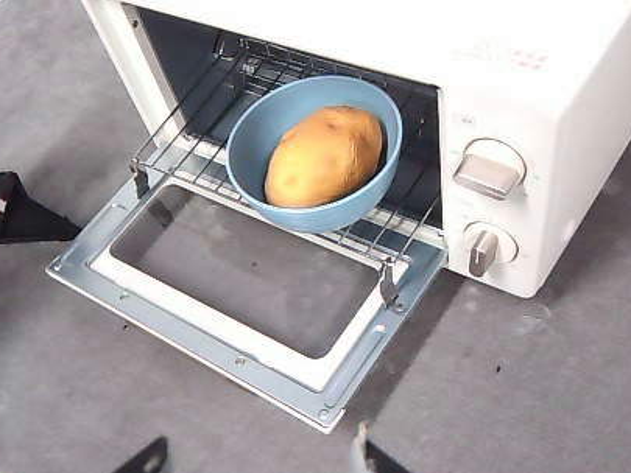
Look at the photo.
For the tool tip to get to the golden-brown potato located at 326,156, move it 4.3 cm right, 0.6 cm up and 35.4 cm forward.
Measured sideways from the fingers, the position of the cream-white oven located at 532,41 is 14.2 cm right.
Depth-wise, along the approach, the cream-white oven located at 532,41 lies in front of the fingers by 28.1 cm.
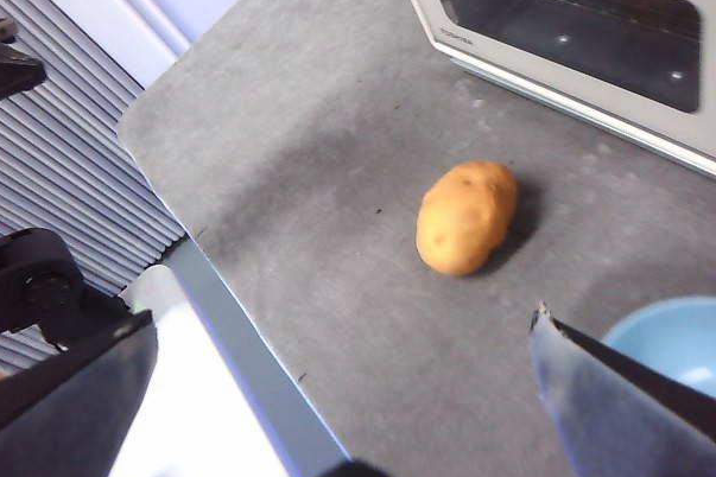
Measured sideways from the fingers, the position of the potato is 8.7 cm right.
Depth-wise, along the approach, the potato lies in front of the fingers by 24.1 cm.
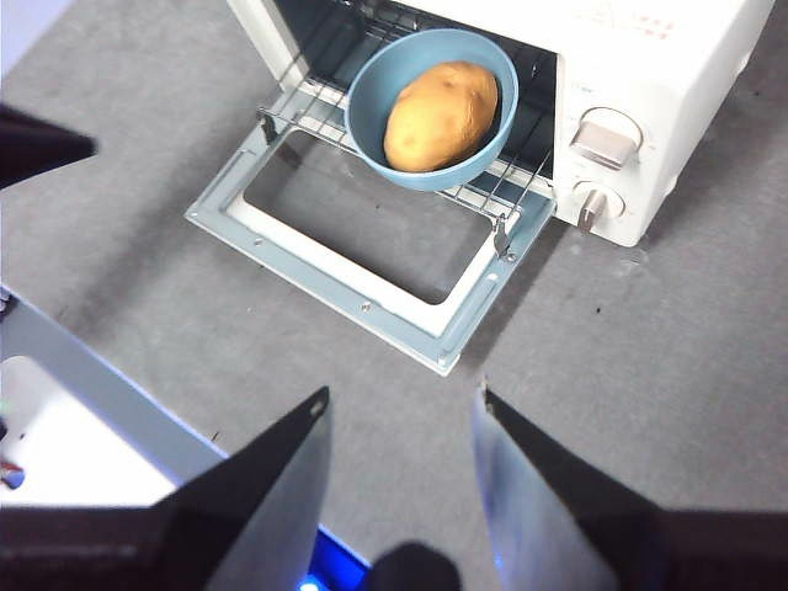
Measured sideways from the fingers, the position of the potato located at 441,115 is 2.6 cm right.
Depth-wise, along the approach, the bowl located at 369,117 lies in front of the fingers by 32.0 cm.
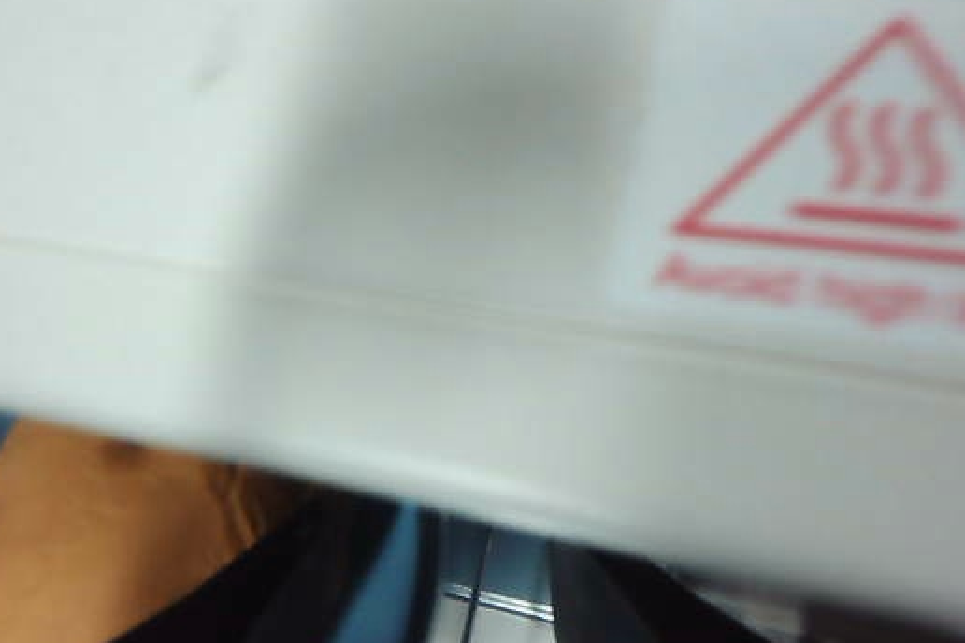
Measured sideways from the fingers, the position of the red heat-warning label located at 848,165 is 2.6 cm right.
